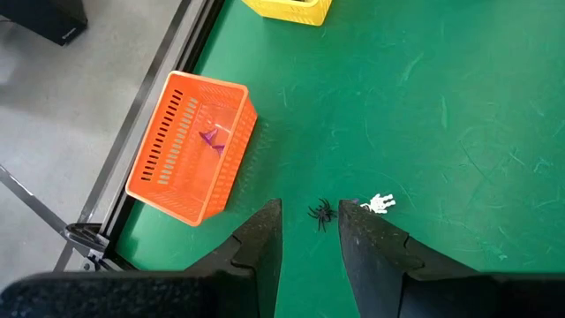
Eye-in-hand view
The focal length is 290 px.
Taking depth into account, the black spider seen at (322, 212) and the orange basket seen at (191, 145) are 191 mm apart.
The orange basket has a width of 115 mm.
The camera sees the white trinket at a depth of 275 mm.
